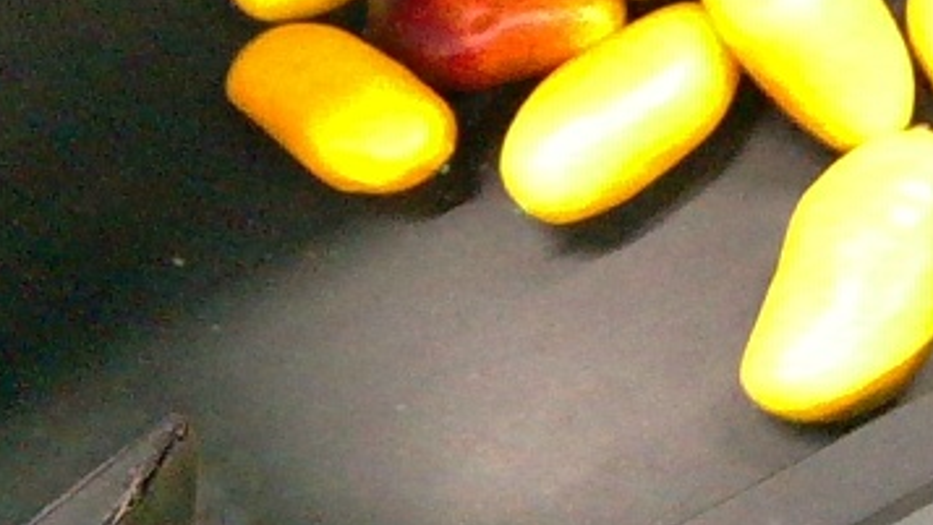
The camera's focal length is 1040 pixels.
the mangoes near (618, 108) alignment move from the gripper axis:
0.021 m right; 0.090 m down.
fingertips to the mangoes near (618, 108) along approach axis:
0.292 m.
